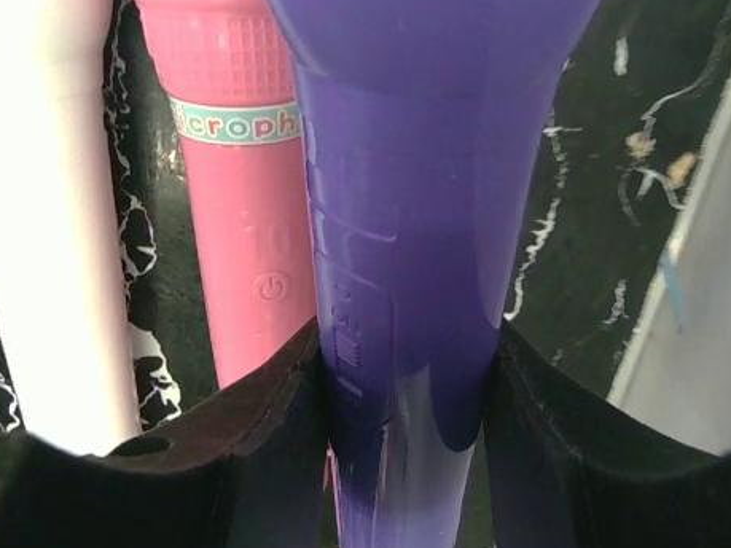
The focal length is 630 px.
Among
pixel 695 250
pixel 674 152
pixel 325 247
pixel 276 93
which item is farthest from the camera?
pixel 695 250

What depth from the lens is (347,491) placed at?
137 mm

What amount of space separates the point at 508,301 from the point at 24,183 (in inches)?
5.82

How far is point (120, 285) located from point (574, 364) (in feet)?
0.517

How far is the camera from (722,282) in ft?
0.700

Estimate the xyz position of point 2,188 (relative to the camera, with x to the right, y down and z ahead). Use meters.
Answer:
(-0.088, -0.021, 0.156)

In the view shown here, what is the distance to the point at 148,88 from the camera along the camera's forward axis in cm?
17.7

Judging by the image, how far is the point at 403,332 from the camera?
0.096 m

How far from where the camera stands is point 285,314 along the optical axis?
176 mm

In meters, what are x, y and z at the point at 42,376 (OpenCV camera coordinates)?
(-0.092, 0.029, 0.187)

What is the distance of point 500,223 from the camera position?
0.281ft

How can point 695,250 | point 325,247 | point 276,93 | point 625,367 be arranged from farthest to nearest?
point 625,367 → point 695,250 → point 276,93 → point 325,247

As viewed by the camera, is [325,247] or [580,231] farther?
[580,231]

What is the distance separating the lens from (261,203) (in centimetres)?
15.8

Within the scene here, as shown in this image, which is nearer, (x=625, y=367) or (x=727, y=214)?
(x=727, y=214)

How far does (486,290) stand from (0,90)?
117 mm

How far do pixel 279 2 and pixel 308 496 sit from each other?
0.235 ft

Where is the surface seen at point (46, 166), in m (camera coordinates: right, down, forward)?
(-0.075, -0.026, 0.152)

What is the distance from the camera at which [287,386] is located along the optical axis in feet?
0.324

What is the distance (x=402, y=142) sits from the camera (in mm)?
73

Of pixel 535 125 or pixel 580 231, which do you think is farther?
pixel 580 231

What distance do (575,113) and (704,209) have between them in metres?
0.063

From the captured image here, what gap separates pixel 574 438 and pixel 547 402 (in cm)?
1.5
